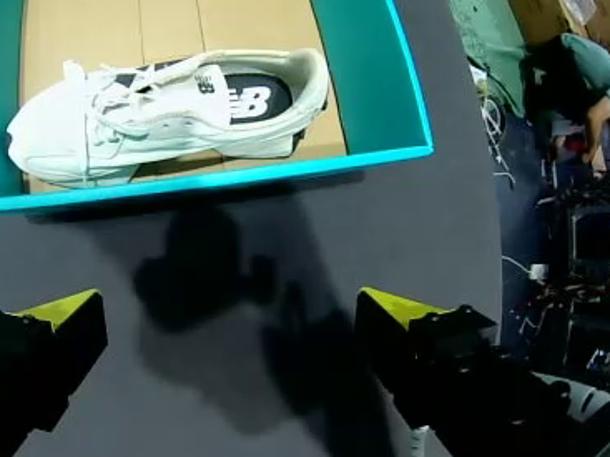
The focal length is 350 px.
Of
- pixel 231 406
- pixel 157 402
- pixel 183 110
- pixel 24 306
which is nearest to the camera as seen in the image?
pixel 183 110

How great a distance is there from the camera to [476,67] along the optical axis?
1.499 metres

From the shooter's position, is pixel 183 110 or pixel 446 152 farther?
pixel 446 152

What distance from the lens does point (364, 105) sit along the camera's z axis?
339 millimetres

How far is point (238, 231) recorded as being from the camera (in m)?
0.356

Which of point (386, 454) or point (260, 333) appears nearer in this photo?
point (260, 333)

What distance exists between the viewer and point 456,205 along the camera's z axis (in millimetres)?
471

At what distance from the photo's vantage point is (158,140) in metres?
0.230

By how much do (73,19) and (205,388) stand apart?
434 mm

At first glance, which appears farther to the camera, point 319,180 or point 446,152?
point 446,152

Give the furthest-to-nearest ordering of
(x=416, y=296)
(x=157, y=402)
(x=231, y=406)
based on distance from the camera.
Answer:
(x=416, y=296), (x=231, y=406), (x=157, y=402)

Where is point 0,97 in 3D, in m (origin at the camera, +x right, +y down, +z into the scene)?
(-0.271, -0.111, 0.213)

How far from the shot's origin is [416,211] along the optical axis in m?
0.441

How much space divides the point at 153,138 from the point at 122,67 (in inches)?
5.56

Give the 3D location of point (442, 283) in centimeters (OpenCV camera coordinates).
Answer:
(19.5, 8.1, 46.6)

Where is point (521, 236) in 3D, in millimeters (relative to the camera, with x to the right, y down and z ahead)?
(1201, 97, 1683)

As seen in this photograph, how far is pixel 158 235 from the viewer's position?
326 millimetres

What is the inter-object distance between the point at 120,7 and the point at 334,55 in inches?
9.82

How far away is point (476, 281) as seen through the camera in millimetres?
495

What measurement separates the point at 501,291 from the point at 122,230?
1.860 ft

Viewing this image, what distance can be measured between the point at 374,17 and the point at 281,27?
0.128m

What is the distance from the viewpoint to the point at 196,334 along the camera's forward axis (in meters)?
0.345

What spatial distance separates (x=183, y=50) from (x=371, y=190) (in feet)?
0.870
